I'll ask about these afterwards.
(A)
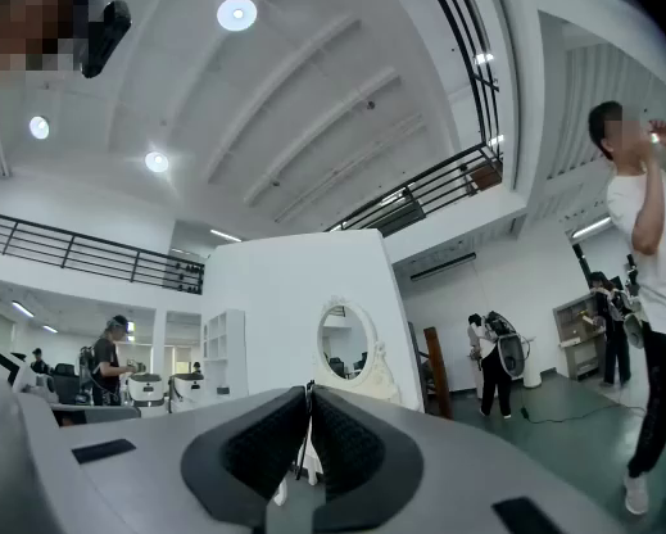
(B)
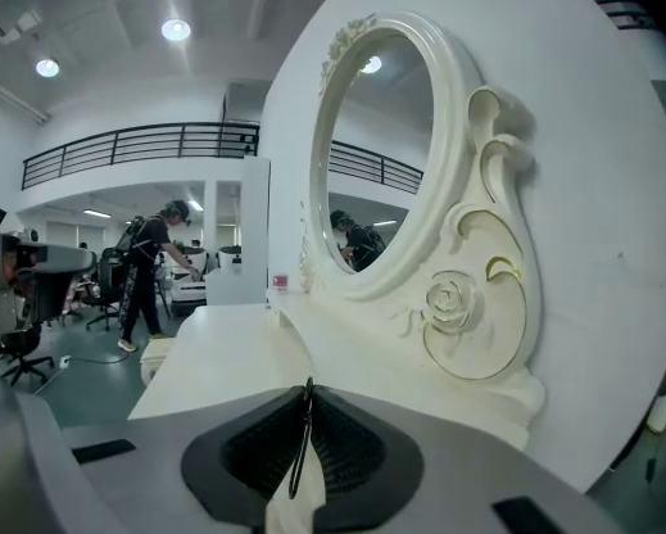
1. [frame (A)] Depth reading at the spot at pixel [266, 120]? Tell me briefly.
401 centimeters.
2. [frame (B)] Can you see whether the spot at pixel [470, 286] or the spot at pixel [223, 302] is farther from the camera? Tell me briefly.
The spot at pixel [223, 302] is deeper.
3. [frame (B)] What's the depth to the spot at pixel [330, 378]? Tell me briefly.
Around 21 centimeters.
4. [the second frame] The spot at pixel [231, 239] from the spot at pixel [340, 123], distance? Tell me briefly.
They're about 373 centimeters apart.
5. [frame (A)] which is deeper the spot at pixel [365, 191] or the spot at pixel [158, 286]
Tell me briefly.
Looks like the spot at pixel [365, 191].
